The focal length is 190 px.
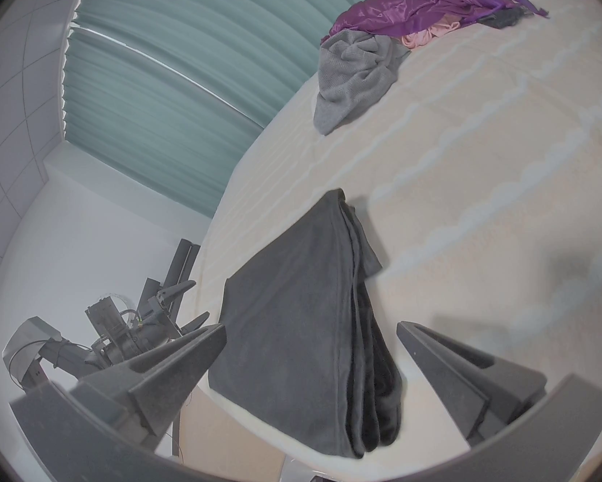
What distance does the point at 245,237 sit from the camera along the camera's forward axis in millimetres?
447

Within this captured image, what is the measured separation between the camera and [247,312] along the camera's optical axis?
10.27 inches

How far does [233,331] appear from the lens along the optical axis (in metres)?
0.271

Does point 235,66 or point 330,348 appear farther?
point 235,66

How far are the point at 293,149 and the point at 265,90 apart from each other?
124.7cm

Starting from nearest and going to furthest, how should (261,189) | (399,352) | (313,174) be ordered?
(399,352)
(313,174)
(261,189)

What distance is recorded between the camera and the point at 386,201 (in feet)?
0.551

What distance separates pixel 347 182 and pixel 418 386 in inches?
8.45

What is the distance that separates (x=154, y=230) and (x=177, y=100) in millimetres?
1613

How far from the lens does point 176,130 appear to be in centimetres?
147.6

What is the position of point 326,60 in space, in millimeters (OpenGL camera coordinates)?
(41, 303, -236)

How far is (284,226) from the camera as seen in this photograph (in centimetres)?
31.1

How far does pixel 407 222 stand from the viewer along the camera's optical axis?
0.142m

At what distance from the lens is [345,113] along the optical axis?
0.258 m

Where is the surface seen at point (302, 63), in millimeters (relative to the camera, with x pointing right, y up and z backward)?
(0, 1278, -1031)

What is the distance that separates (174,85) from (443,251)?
2.023 meters

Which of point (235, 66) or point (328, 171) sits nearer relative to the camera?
point (328, 171)

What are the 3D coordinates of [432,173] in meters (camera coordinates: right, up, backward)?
(0.114, 0.058, -0.136)

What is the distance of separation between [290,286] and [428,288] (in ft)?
0.456

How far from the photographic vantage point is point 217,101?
1277mm

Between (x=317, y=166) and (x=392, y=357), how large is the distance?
0.930ft

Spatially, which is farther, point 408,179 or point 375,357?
point 408,179

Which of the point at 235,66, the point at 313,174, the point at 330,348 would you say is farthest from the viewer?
the point at 235,66
